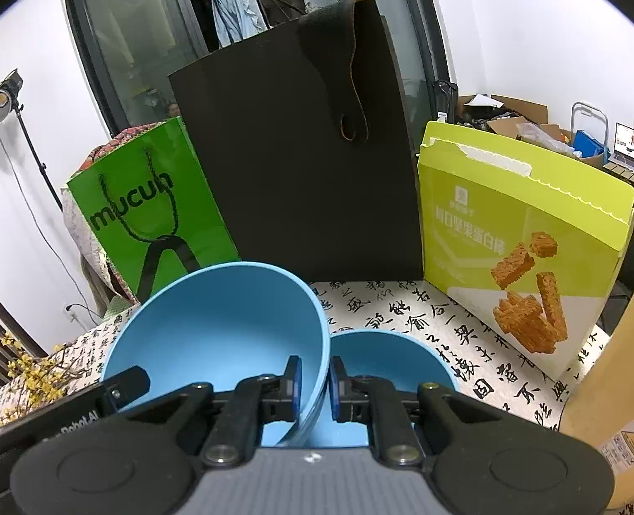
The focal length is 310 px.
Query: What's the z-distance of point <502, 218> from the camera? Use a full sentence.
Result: From the look of it, point <502, 218> is 22.5 centimeters from the camera.
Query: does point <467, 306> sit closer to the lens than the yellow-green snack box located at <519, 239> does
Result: no
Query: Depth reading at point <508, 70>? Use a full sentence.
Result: The image puts point <508, 70> at a depth of 176.4 centimeters.
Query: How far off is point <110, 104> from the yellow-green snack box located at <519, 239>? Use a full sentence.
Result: Measured in 3D, the distance from the yellow-green snack box located at <519, 239> to point <110, 104> is 198.7 centimeters.
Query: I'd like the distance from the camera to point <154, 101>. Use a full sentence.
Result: The range from the camera to point <154, 101> is 150.4 centimeters.
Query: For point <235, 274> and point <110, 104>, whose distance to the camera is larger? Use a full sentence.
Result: Of the two, point <235, 274> and point <110, 104>, the farther is point <110, 104>.
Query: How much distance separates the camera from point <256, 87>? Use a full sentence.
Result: Point <256, 87> is at a depth of 29.2 centimeters.
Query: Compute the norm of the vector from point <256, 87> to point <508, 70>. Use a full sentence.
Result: The distance from point <256, 87> to point <508, 70> is 254.9 centimeters.
